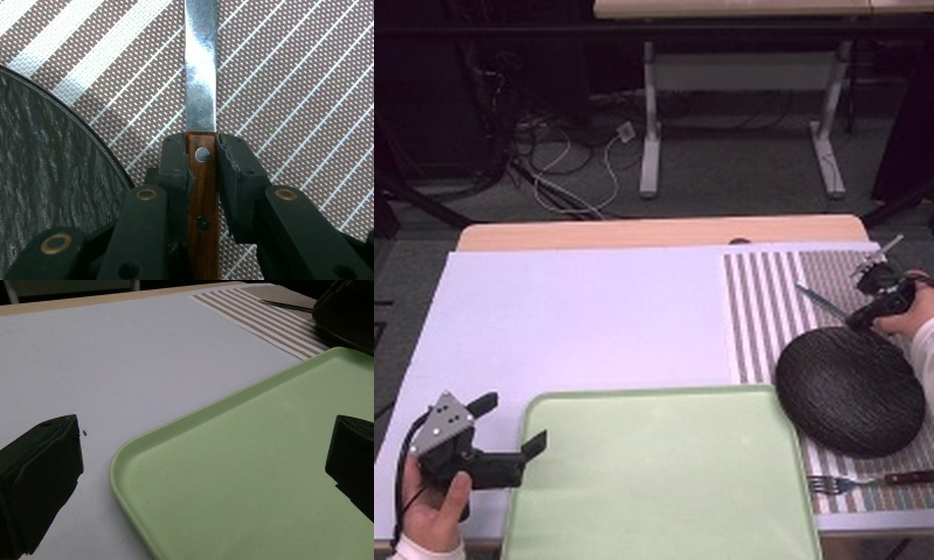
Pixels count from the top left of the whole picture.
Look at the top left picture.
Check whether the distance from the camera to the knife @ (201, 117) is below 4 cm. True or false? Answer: False
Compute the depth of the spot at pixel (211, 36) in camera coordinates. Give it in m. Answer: The depth is 0.094 m.
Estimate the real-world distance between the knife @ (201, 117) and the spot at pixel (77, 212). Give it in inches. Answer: 2.3 in
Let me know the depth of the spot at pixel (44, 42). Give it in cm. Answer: I'd say 11.2 cm.
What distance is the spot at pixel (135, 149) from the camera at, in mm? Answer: The spot at pixel (135, 149) sits about 111 mm away.
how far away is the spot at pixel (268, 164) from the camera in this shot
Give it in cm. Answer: Maybe 11.4 cm.
